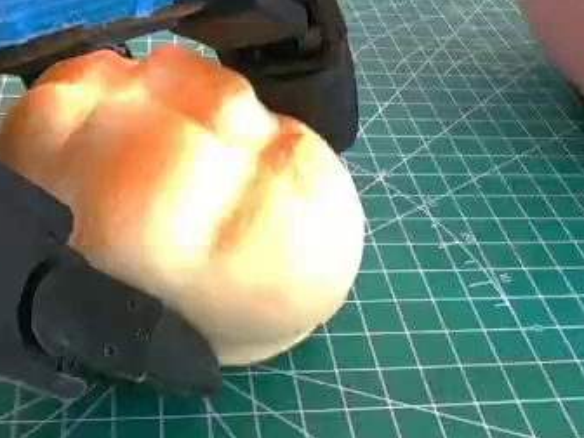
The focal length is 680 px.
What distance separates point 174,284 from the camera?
0.11 m

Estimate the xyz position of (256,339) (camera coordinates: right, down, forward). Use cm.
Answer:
(-0.7, 2.2, 12.5)

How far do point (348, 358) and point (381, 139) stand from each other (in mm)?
87

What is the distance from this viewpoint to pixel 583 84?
233 millimetres

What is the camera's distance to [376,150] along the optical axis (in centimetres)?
21.4

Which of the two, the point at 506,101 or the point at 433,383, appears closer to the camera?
the point at 433,383

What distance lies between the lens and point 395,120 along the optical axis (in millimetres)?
229

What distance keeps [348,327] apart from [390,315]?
0.45 inches

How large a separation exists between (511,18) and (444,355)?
0.20 m

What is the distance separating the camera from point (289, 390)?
5.71 inches

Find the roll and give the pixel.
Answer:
(197,199)

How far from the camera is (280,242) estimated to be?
0.12 m

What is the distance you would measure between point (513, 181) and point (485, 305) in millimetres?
56

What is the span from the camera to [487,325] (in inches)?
6.63

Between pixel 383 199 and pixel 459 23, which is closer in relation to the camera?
pixel 383 199

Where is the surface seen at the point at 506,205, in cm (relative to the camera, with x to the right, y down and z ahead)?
(6.1, -0.4, 20.4)

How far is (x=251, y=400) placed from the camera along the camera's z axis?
142 millimetres

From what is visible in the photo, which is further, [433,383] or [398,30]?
[398,30]
